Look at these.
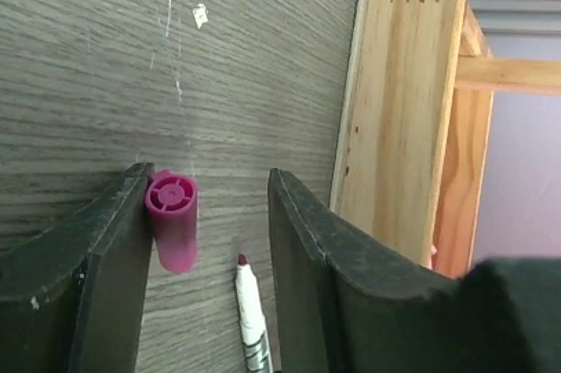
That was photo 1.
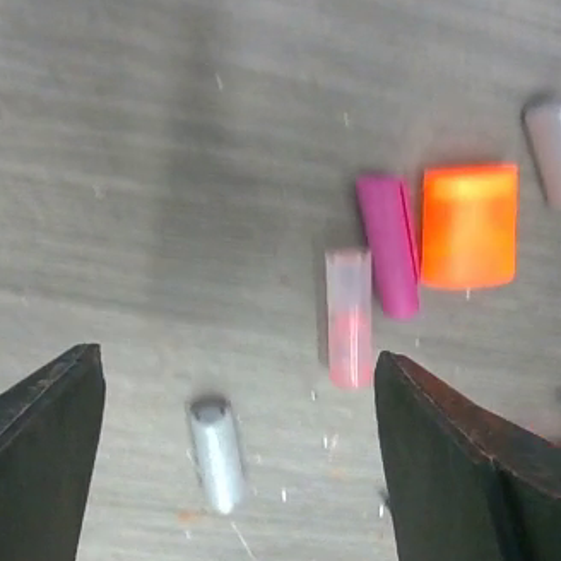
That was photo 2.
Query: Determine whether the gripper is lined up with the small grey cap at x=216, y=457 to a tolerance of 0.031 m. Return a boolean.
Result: false
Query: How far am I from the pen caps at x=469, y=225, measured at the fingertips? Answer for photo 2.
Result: 0.077 m
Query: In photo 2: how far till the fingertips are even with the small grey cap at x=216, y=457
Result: 0.006 m
